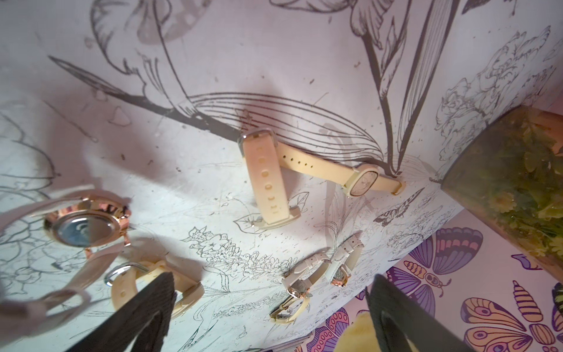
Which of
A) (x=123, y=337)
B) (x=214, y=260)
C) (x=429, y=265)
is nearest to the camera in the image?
(x=123, y=337)

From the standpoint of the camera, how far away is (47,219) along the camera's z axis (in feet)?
0.272

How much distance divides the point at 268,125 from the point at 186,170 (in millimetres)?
51

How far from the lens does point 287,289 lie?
0.240 metres

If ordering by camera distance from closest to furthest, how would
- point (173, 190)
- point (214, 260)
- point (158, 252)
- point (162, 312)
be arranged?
1. point (162, 312)
2. point (173, 190)
3. point (158, 252)
4. point (214, 260)

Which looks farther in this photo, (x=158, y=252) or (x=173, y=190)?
(x=158, y=252)

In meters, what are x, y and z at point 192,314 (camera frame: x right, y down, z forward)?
(-0.094, 0.136, 0.206)

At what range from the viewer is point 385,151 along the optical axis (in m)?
0.190

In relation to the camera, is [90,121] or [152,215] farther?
[152,215]

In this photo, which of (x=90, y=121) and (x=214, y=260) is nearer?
(x=90, y=121)

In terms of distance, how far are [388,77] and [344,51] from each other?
0.152 ft

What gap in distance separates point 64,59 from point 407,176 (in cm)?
29.6

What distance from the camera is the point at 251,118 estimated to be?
105mm

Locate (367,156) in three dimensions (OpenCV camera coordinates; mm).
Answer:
(76, -16, 180)

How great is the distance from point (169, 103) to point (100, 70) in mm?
23

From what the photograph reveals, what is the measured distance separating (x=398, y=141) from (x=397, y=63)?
0.078 metres

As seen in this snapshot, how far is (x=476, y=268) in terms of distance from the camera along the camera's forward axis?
530 millimetres

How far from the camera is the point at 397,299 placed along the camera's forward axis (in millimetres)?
78

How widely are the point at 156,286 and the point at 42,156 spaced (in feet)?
0.216

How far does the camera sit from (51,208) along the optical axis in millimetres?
84

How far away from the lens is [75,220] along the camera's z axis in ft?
0.283

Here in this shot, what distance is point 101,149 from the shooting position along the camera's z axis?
3.18 inches

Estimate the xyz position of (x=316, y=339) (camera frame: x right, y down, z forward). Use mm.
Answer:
(113, 504, 668)
